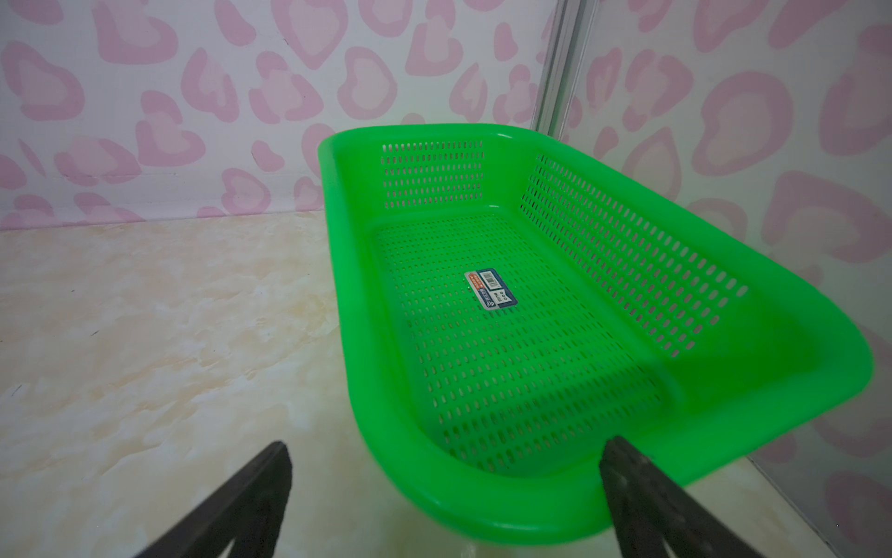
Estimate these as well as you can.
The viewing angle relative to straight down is 52°.
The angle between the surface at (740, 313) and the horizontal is 89°.
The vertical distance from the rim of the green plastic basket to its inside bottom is 9.2 centimeters.
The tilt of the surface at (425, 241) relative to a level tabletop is 3°.
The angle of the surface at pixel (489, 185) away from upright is 6°.
